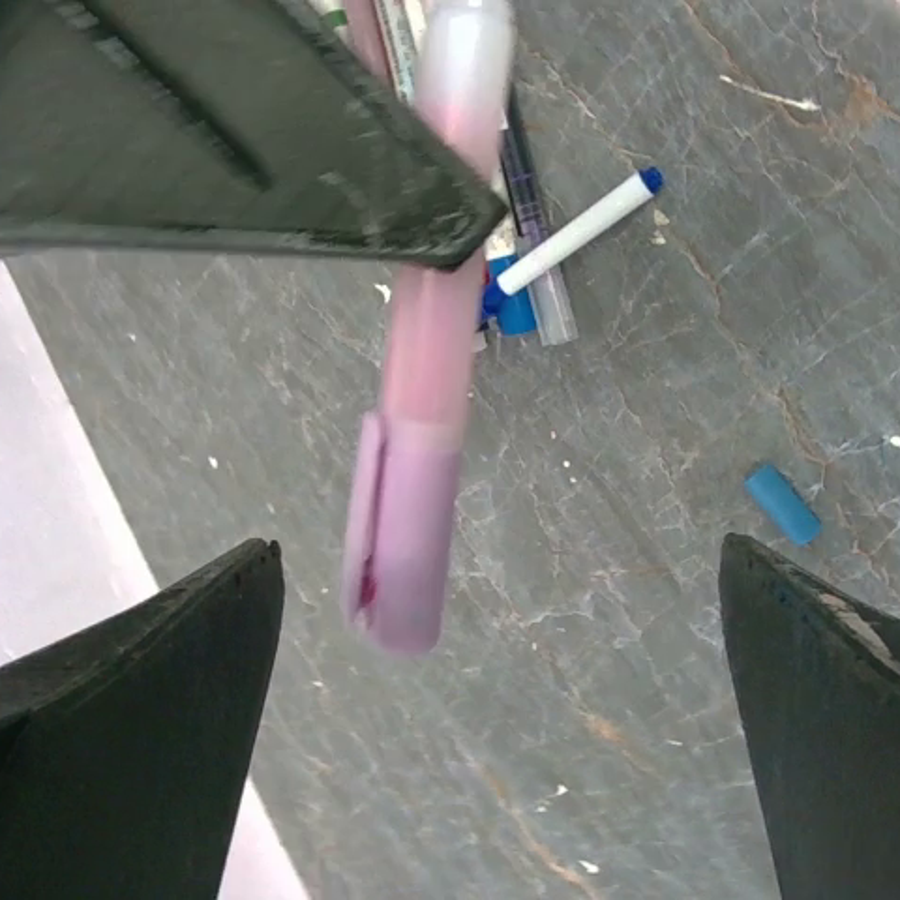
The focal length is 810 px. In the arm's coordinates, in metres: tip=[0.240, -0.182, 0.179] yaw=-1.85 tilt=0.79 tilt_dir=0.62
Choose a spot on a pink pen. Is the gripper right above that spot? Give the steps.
Pink pen: at (411, 439)
Spot straight below the gripper: (814, 341)
Offset right in the picture ~ -0.013 m
Offset up in the picture ~ 0.022 m (measured in the arm's xy plane; from this camera angle, the point appears below the landing spot)
Picture right, in the arm's axes = (cos(yaw), sin(yaw)) = (cos(-1.85), sin(-1.85)) = (-0.276, -0.961)
Picture up, in the arm's axes = (-sin(yaw), cos(yaw)) = (0.961, -0.276)
Move = offset right * picture right + offset up * picture up = -0.013 * (-0.276, -0.961) + 0.022 * (0.961, -0.276) = (0.025, 0.006) m
Target = tip + move = (0.240, -0.182) + (0.025, 0.006) = (0.265, -0.176) m
Length of the move = sqrt(0.025**2 + 0.006**2) = 0.026 m
Lined up (within 0.02 m)? 0.026 >= 0.02, so no
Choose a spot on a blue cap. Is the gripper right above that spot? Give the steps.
Blue cap: at (769, 488)
Spot straight below the gripper: (814, 341)
Offset right in the picture ~ -0.005 m
Offset up in the picture ~ -0.054 m
Picture right, in the arm's axes = (cos(yaw), sin(yaw)) = (cos(-1.85), sin(-1.85)) = (-0.276, -0.961)
Picture up, in the arm's axes = (-sin(yaw), cos(yaw)) = (0.961, -0.276)
Move = offset right * picture right + offset up * picture up = -0.005 * (-0.276, -0.961) + (-0.054) * (0.961, -0.276) = (-0.051, 0.020) m
Target = tip + move = (0.240, -0.182) + (-0.051, 0.020) = (0.189, -0.162) m
Length of the move = sqrt((-0.051)**2 + 0.020**2) = 0.055 m
Lined up (within 0.02 m)? 0.055 >= 0.02, so no
